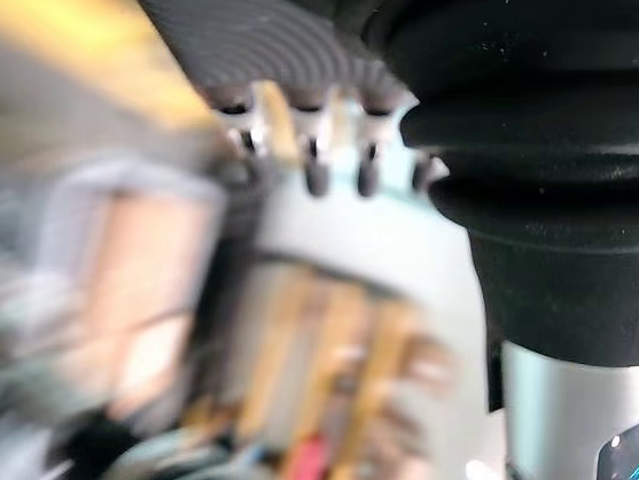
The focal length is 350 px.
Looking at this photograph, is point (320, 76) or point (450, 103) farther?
point (320, 76)

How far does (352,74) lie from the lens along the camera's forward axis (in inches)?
3.98

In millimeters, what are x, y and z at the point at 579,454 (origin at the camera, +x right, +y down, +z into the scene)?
(69, 57, 87)

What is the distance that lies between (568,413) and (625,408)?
0.039 ft

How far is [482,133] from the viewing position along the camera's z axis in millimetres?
63

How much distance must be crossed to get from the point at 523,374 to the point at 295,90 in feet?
0.349

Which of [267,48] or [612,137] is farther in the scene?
[267,48]

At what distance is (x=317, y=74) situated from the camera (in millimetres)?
96

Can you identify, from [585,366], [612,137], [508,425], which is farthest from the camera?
[508,425]

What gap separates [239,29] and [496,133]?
0.183 feet

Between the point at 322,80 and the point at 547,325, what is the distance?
0.083 metres

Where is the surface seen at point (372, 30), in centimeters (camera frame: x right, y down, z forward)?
(1.0, -4.0, 6.9)

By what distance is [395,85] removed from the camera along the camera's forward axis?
0.130m

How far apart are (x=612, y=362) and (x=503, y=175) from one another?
0.154ft

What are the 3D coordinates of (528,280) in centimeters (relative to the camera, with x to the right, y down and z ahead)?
(4.5, 0.9, 7.3)

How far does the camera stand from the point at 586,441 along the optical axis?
8.4cm

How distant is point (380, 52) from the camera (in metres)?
0.075

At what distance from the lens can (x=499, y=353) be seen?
0.095 metres

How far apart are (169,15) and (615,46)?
0.249 feet

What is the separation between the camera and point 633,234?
0.056 m

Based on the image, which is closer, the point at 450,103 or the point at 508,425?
the point at 450,103

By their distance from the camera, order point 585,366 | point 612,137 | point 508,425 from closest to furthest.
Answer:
point 612,137, point 585,366, point 508,425

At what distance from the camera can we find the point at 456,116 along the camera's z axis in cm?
6.4
